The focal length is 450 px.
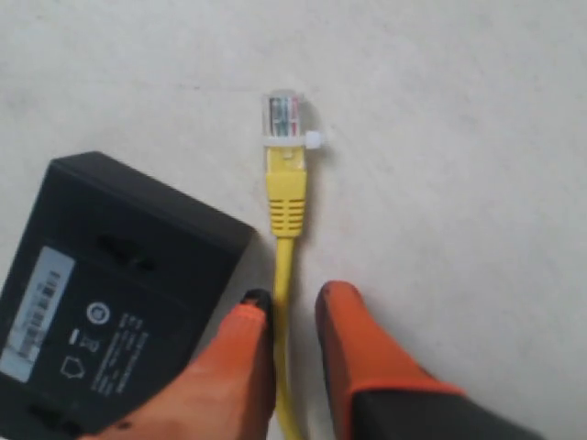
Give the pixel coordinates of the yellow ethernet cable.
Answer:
(286,203)

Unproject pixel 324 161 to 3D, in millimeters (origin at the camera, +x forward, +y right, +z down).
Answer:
(136, 10, -13)

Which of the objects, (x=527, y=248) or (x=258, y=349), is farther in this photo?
(x=527, y=248)

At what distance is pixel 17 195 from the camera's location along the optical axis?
0.477ft

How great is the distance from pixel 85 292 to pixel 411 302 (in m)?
0.09

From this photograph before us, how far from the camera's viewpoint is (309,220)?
0.14m

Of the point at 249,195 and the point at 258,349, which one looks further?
the point at 249,195

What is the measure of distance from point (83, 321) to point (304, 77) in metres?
0.09

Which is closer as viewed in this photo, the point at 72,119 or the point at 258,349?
the point at 258,349

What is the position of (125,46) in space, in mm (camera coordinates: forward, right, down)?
(133, -49, -46)

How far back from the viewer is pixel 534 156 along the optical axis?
13.1 centimetres

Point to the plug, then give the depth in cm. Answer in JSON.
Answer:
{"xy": [282, 114], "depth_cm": 11.8}

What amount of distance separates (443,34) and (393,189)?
4.5 centimetres

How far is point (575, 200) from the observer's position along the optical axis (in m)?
0.13

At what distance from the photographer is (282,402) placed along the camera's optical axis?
138mm

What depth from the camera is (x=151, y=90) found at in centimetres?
13.6

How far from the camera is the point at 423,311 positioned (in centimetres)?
14.2

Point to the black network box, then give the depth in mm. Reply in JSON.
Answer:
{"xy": [118, 292], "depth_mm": 117}

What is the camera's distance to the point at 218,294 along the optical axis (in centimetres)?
11.8
